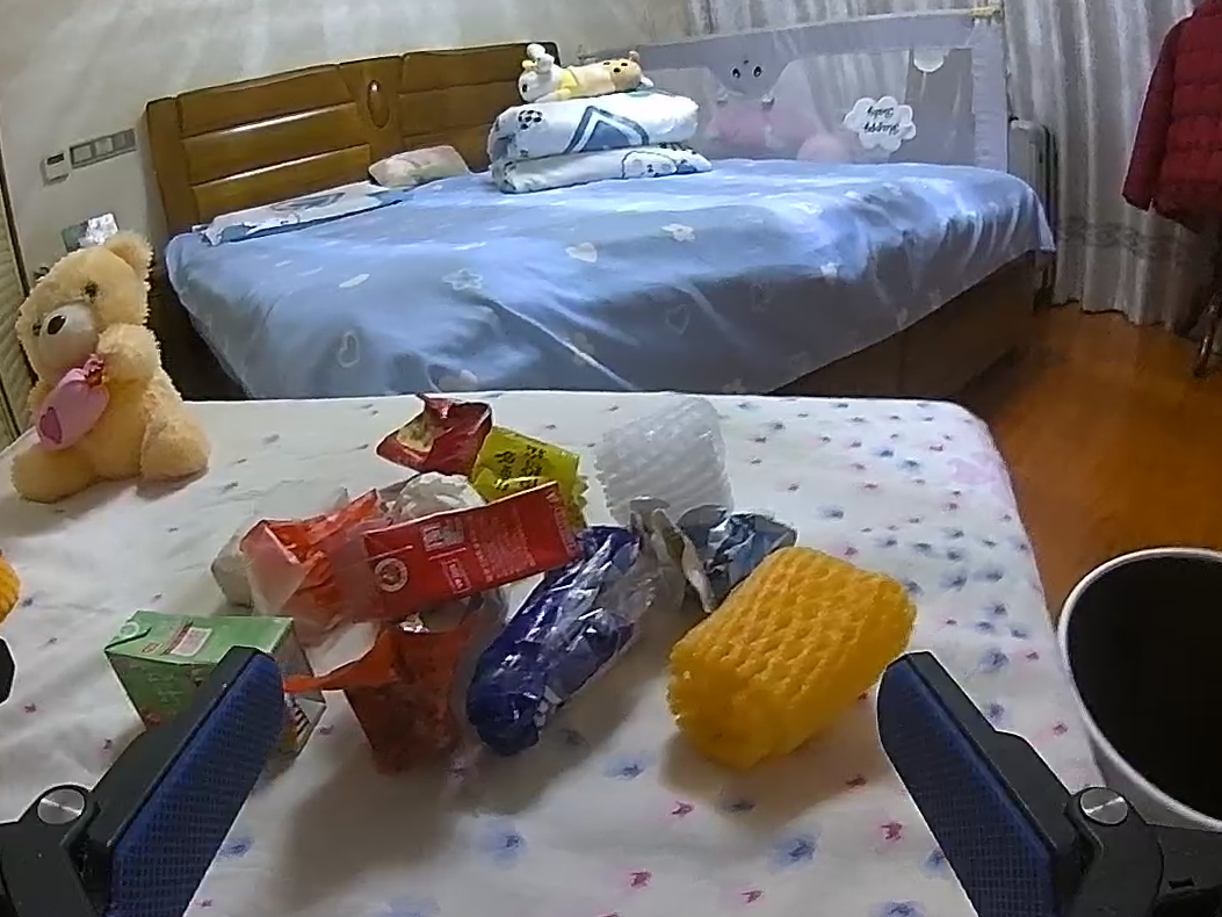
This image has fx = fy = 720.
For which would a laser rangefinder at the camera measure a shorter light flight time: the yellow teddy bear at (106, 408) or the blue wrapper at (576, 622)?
The blue wrapper.
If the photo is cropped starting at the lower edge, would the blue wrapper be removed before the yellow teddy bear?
Yes.
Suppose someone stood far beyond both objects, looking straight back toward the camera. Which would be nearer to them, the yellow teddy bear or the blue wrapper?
The yellow teddy bear.
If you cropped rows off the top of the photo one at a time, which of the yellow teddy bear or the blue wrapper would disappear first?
The yellow teddy bear.
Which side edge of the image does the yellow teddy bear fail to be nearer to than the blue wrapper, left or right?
Right.
